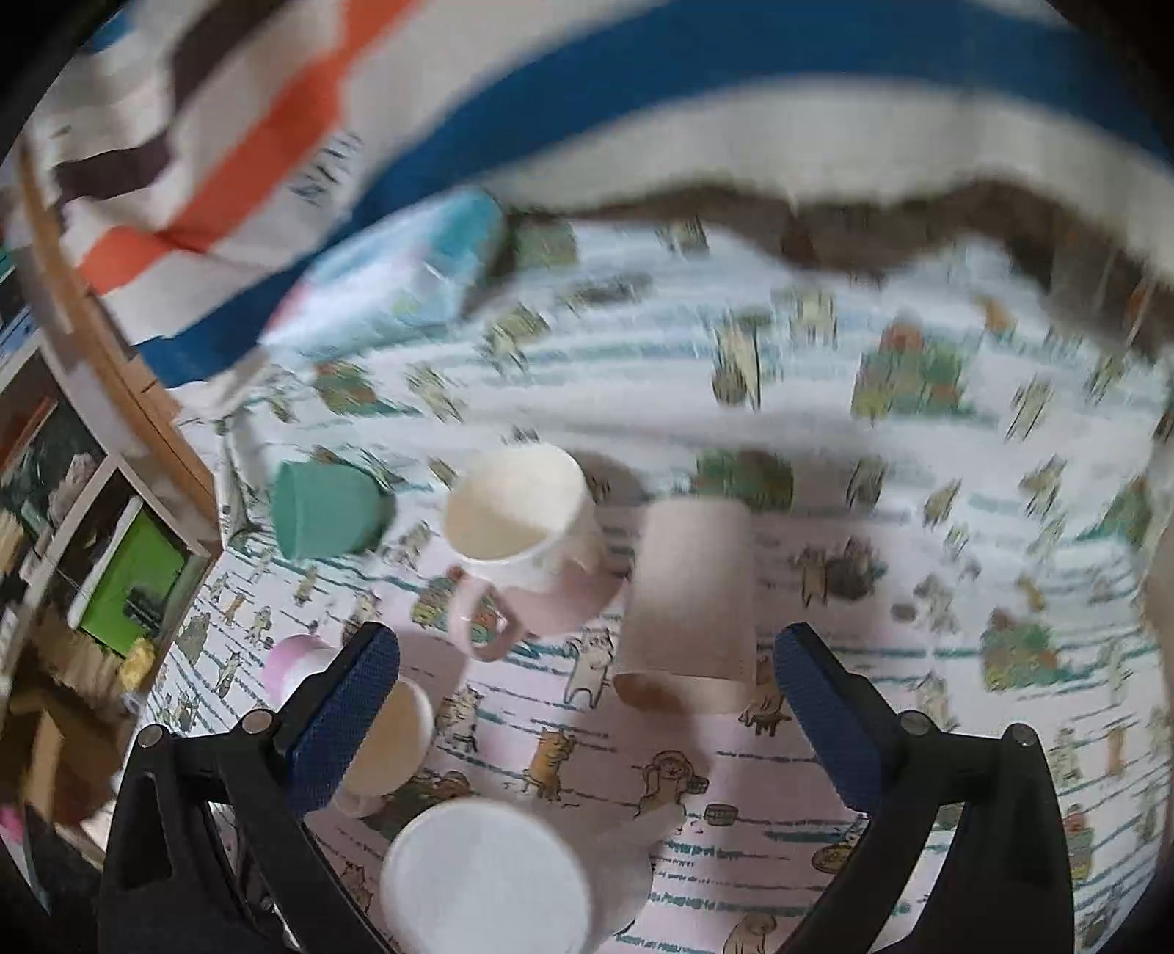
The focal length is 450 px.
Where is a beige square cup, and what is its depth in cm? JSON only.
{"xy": [687, 634], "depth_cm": 18.9}
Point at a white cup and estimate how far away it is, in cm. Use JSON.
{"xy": [483, 875], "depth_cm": 10.0}
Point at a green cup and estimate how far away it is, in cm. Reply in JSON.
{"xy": [328, 508], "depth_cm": 34.4}
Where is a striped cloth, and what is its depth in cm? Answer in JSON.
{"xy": [560, 107], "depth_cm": 17.8}
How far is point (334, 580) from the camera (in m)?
0.360
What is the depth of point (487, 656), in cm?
23.0
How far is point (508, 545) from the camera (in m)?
0.246
